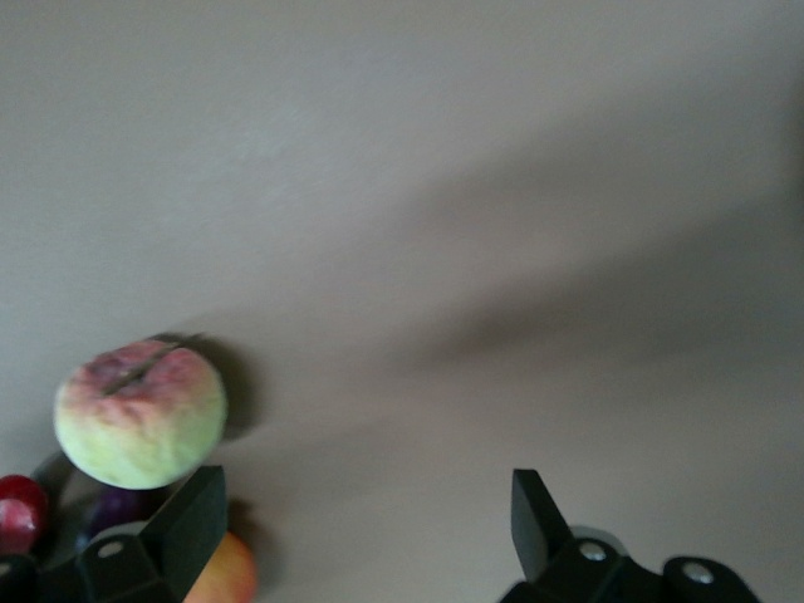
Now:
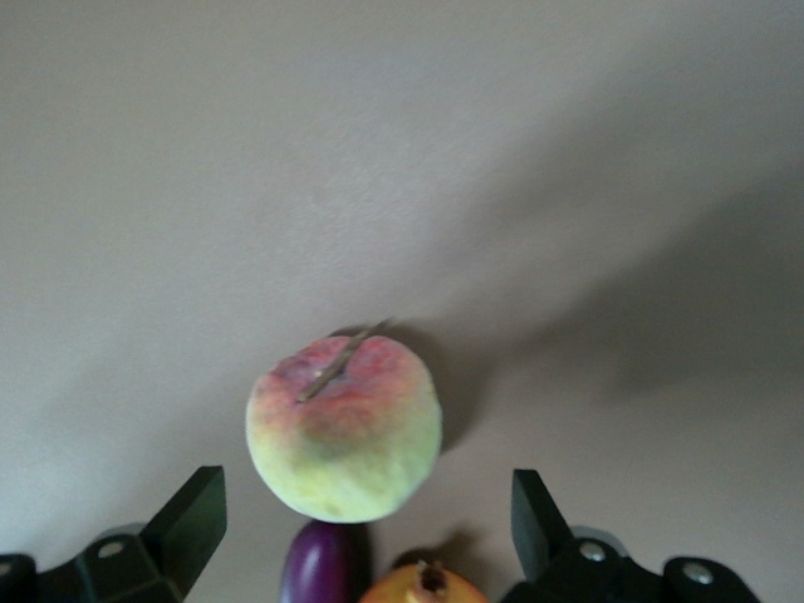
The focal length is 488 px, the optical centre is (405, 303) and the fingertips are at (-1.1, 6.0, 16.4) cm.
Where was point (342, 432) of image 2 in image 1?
[124, 425]
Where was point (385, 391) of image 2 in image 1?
[167, 398]
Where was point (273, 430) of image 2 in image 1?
[73, 414]
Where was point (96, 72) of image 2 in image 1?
out of view
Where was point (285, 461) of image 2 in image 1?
[80, 439]
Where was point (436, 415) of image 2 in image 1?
[213, 418]
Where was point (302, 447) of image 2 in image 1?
[92, 431]
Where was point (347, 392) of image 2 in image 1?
[139, 394]
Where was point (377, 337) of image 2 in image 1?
[183, 349]
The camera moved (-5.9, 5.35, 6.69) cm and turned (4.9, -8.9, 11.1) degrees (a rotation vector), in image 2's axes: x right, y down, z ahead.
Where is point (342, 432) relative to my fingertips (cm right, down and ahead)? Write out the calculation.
Match in image 1: (124, 425)
Lens distortion: small
Without the rotation = (124, 425) rotated by (-4.9, 8.9, -11.1) degrees = (241, 503)
Shift in x = 241 − 342 = -101 px
Pixels from centre = 241 − 405 = -164 px
Depth = (focal length × move right − pixels from centre × move ahead) / shift = (488 × (-5.9) − (-164) × 6.69) / (-101) = (-2879.2 − (-1097.16)) / (-101) = -1782.04 / (-101) = 17.6 cm
Right of the camera = (x − centre x) × depth / focal length = (342 − 405) × 17.6 / 488 = -2.3 cm
Down from the camera = (y − centre y) × depth / focal length = (432 − 303) × 17.6 / 488 = 4.7 cm
From the fingertips = (right, down, depth) − fingertips = (-2.3, 4.7, 17.6) − (-1.1, 6.0, 16.4) = (-1.2, -1.3, 1.2) cm
Between the fingers? maybe
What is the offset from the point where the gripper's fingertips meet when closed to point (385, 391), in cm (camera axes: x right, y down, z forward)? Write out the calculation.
Match in image 1: (167, 398)
Lens distortion: small
Without the rotation = (167, 398) rotated by (-4.9, 8.9, -11.1) degrees = (275, 471)
Shift in x = 275 − 385 = -110 px
Pixels from centre = 275 − 405 = -130 px
Depth = (focal length × move right − pixels from centre × move ahead) / shift = (488 × (-5.9) − (-130) × 6.69) / (-110) = (-2879.2 − (-869.7)) / (-110) = -2009.5 / (-110) = 18.3 cm
Right of the camera = (x − centre x) × depth / focal length = (385 − 405) × 18.3 / 488 = -0.8 cm
Down from the camera = (y − centre y) × depth / focal length = (391 − 303) × 18.3 / 488 = 3.3 cm
From the fingertips = (right, down, depth) − fingertips = (-0.8, 3.3, 18.3) − (-1.1, 6.0, 16.4) = (0.3, -2.7, 1.9) cm
Between the fingers? no
